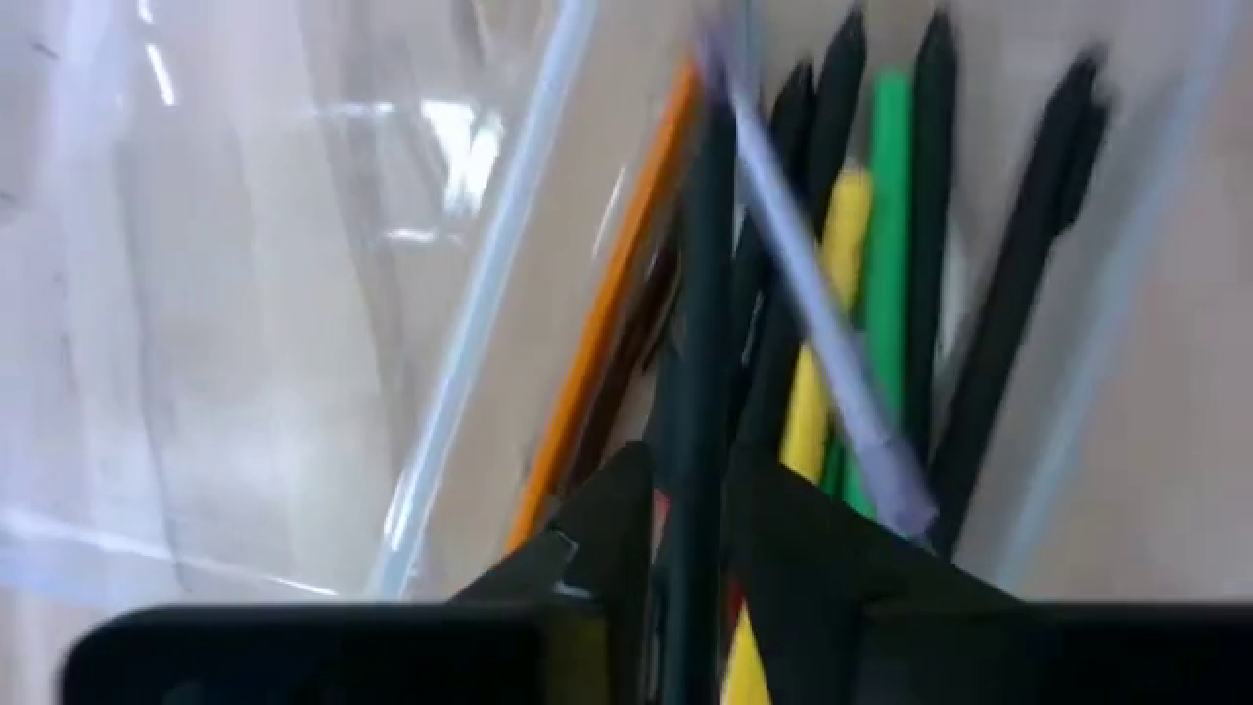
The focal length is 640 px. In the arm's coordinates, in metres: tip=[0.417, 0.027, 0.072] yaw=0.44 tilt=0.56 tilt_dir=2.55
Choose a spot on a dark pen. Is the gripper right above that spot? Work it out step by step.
Dark pen: at (699, 353)
Going straight down, the gripper lands at: (749, 459)
Error right in the image: about -0.006 m
Error up in the image: about 0.026 m
Image right, in the arm's axes = (cos(yaw), sin(yaw)) = (cos(0.44), sin(0.44)) = (0.905, 0.426)
Image up, in the arm's axes = (-sin(yaw), cos(yaw)) = (-0.426, 0.905)
Move = error right * image right + error up * image up = -0.006 * (0.905, 0.426) + 0.026 * (-0.426, 0.905) = (-0.017, 0.021) m
New position = tip + move = (0.417, 0.027) + (-0.017, 0.021) = (0.400, 0.048) m
Length of the move = sqrt((-0.017)^2 + 0.021^2) = 0.027 m
Lined up (within 0.02 m)? 0.027 >= 0.02, so no
